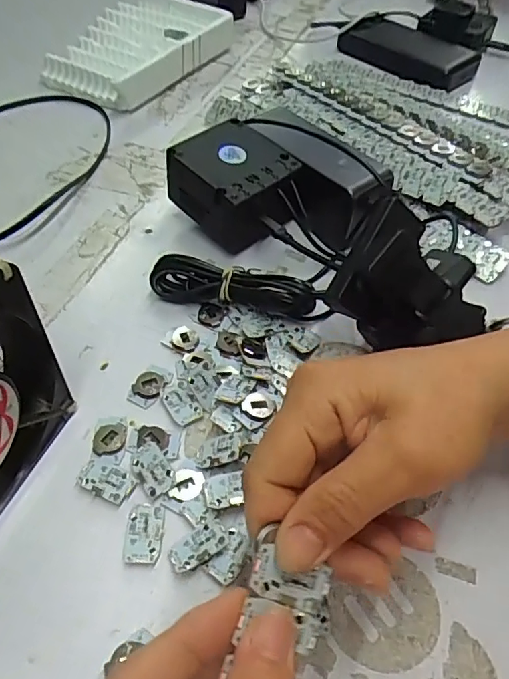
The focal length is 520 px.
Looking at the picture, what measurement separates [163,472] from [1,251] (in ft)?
0.745

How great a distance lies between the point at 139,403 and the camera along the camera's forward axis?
1.027 ft

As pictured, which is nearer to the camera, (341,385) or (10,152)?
(341,385)

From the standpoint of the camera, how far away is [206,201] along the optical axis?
37.9cm

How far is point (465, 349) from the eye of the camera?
22.0 centimetres

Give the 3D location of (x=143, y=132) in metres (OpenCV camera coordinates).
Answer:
(-0.110, -0.203, 0.516)

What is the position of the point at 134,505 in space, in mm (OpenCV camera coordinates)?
(-63, 87, 269)

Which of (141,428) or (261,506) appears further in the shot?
(141,428)

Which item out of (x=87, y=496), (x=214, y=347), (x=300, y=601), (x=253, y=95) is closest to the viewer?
(x=300, y=601)

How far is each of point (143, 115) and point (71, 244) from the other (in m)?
0.205

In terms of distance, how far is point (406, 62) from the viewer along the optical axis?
23.46 inches

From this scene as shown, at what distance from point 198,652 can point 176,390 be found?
170 mm

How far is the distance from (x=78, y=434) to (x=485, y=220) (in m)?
0.332

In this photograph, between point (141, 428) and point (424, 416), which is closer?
point (424, 416)

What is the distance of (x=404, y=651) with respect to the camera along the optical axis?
234mm

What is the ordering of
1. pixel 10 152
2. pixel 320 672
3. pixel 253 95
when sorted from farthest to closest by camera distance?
pixel 253 95, pixel 10 152, pixel 320 672

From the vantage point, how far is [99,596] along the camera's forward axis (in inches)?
9.58

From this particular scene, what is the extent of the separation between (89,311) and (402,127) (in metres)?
0.320

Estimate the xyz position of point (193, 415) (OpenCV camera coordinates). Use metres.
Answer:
(-0.036, 0.045, 0.306)

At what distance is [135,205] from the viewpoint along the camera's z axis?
440 millimetres

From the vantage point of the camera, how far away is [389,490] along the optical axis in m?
0.179

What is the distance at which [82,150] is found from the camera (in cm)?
49.2

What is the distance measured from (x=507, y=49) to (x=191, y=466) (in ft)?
2.096
